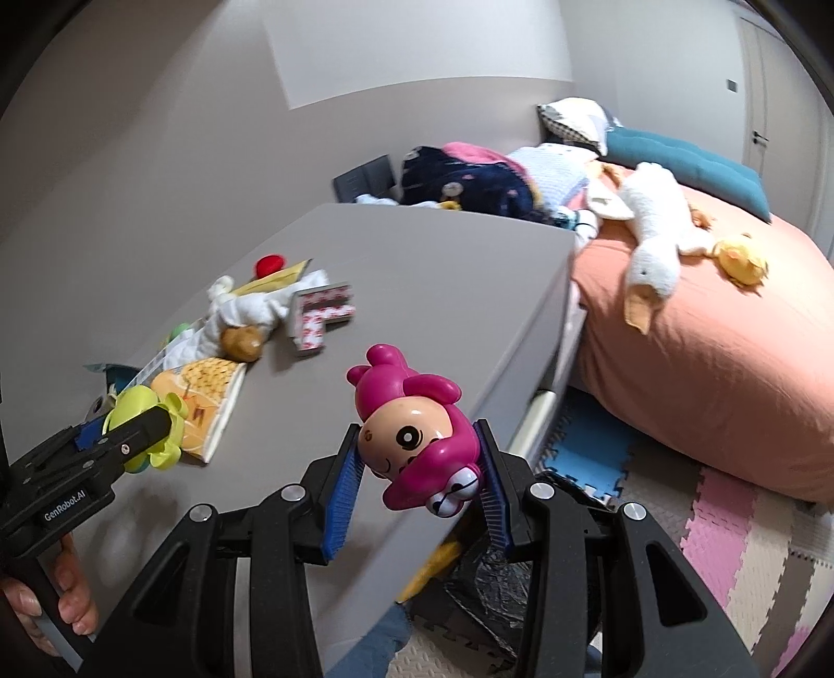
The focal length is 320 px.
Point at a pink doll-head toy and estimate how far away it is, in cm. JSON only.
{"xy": [418, 441], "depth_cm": 9.4}
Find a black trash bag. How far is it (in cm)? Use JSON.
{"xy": [488, 587], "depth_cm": 64.1}
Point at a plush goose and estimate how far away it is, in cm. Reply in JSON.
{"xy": [661, 225], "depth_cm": 64.3}
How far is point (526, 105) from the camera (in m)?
1.128
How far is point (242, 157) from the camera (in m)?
0.416
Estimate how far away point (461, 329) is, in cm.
26.3
